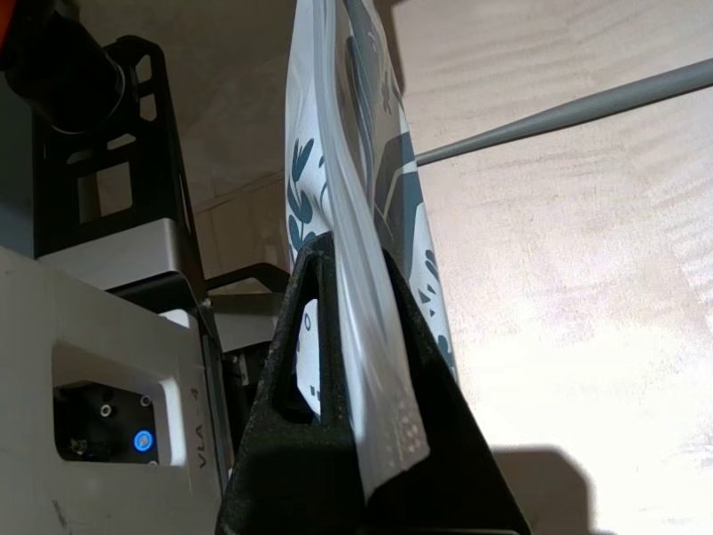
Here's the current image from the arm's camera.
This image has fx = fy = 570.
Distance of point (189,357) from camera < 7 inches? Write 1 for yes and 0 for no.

0

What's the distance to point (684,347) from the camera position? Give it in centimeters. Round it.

24 centimeters

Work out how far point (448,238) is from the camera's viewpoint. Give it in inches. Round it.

11 inches

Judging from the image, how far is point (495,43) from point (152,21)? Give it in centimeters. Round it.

143 centimeters

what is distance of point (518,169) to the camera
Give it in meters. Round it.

0.28 meters

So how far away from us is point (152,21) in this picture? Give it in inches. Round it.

58 inches

